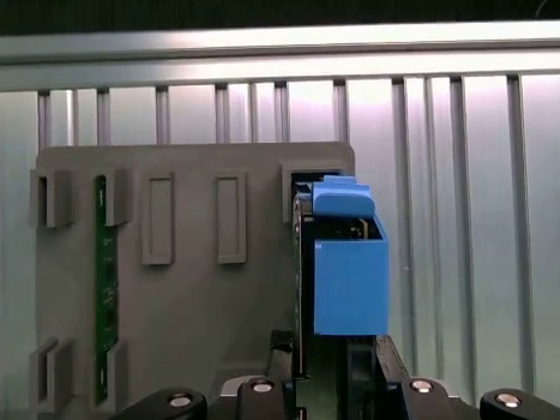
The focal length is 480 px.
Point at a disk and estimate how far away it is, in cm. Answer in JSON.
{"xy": [344, 276], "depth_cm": 11.9}
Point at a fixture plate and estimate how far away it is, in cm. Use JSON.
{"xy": [196, 310], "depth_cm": 30.3}
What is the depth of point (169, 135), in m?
0.315
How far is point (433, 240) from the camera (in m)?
0.319
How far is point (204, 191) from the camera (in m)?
0.304
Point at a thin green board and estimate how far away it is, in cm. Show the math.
Pixel: (107, 276)
Endpoints: (106, 179), (106, 398)
Apparent size = 398 - 179 = 219 px
Real size ~ 13.3 cm
Distance from the camera = focal length * real size / apparent size = 480 * 13.3 / 219 = 29.2 cm
